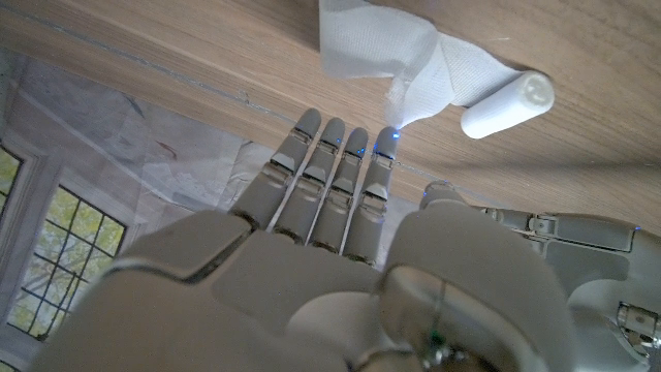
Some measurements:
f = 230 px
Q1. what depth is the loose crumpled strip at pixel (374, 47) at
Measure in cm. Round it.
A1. That's 16 cm.

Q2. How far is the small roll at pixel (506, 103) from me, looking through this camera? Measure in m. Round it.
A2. About 0.15 m.

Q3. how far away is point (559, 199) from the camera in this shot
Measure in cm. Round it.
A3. 32 cm from the camera.

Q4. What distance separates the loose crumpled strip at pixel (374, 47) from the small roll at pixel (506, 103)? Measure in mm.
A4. Somewhere around 92 mm.

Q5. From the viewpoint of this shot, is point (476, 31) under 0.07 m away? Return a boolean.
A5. False

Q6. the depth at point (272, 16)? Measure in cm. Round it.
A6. It's about 17 cm away.

